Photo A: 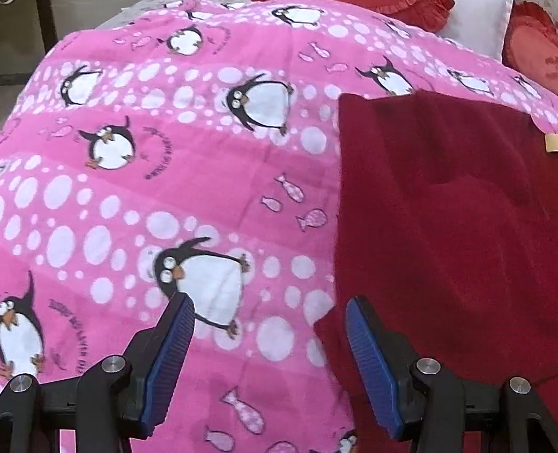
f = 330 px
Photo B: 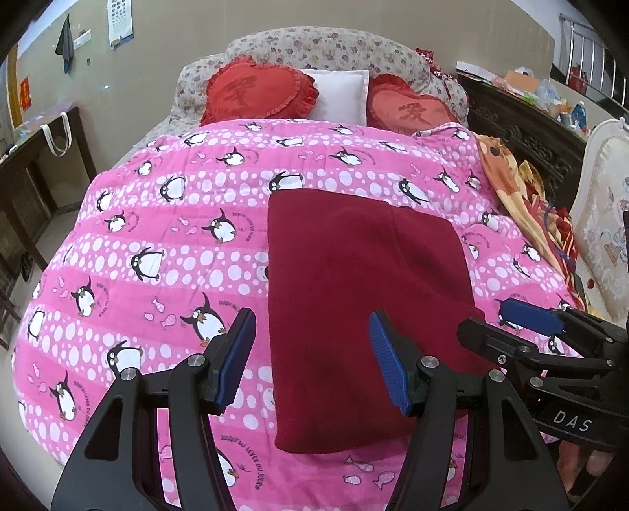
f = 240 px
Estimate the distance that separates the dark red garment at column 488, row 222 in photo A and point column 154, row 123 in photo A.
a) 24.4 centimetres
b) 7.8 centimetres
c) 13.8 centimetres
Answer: a
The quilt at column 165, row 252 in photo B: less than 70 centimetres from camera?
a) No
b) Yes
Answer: b
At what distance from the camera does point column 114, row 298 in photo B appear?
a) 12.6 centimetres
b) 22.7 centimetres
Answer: b
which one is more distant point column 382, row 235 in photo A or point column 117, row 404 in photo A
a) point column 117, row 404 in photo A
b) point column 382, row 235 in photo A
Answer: b
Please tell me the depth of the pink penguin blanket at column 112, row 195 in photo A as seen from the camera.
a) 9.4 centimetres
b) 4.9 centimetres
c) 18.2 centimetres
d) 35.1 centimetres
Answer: c
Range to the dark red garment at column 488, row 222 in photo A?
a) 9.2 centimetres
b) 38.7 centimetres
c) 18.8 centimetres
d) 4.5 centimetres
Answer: c
